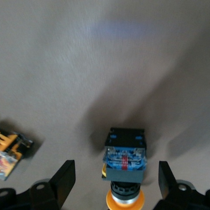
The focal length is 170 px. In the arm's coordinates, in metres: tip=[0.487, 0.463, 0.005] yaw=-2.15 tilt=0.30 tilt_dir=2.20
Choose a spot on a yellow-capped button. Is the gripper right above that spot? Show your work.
Yellow-capped button: pixel (124, 164)
Where the gripper would land: (118, 167)
Gap right in the image ~ 0.009 m
Gap up in the image ~ 0.018 m
Image right, in the arm's axes = (cos(yaw), sin(yaw)) = (cos(-2.15), sin(-2.15)) = (-0.547, -0.837)
Image up, in the arm's axes = (-sin(yaw), cos(yaw)) = (0.837, -0.547)
Move = gap right * image right + gap up * image up = 0.009 * (-0.547, -0.837) + 0.018 * (0.837, -0.547) = (0.010, -0.017) m
New position = tip + move = (0.487, 0.463) + (0.010, -0.017) = (0.497, 0.446) m
Distance to move = sqrt(0.010**2 + (-0.017)**2) = 0.01972 m
Lined up (within 0.02 m)? 0.01972 < 0.02, so yes
